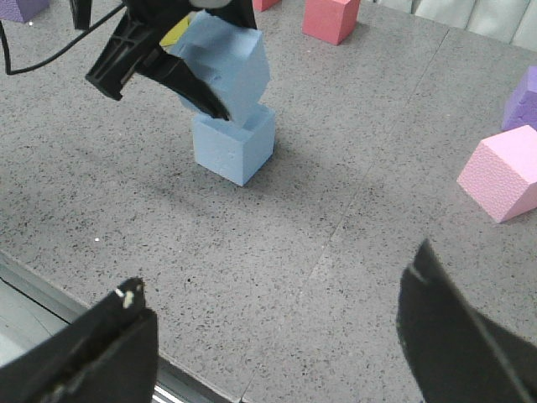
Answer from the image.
the resting block at <498, 176> fingertip range: 13.7 inches.
